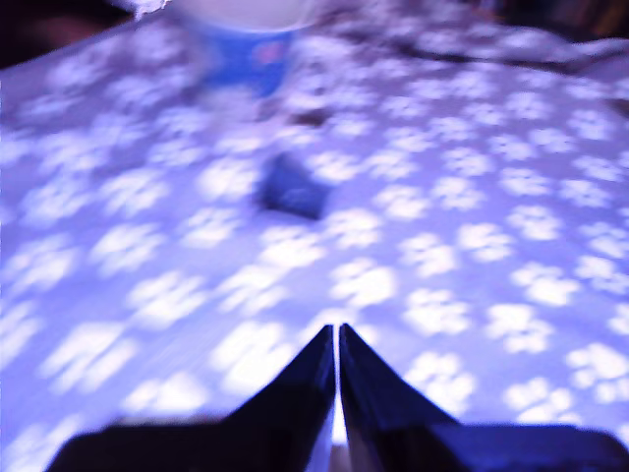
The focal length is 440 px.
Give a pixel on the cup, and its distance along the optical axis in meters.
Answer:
(247,39), 0.261 meters

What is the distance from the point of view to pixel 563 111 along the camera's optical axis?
389 millimetres

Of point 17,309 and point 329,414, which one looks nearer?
point 329,414

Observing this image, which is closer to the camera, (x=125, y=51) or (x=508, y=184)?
(x=508, y=184)

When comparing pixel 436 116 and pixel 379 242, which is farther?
pixel 436 116

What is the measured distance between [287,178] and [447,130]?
16.8 centimetres

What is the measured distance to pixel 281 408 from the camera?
3.22 inches

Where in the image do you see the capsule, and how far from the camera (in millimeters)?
[293, 188], 258 millimeters

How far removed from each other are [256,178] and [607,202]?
25.4 cm

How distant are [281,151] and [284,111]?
0.03 m

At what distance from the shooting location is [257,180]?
0.952ft

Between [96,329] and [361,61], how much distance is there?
0.33 metres

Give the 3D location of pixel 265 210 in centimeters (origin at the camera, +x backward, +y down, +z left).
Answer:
(-27.4, -1.8, 3.2)

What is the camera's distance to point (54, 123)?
0.29 m

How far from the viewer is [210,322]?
0.22m

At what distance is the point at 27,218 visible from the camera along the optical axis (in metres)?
0.25

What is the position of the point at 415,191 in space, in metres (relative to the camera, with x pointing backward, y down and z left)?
(-0.306, -0.033, -0.067)

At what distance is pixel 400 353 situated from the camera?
0.725 feet

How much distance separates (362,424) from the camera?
0.08m
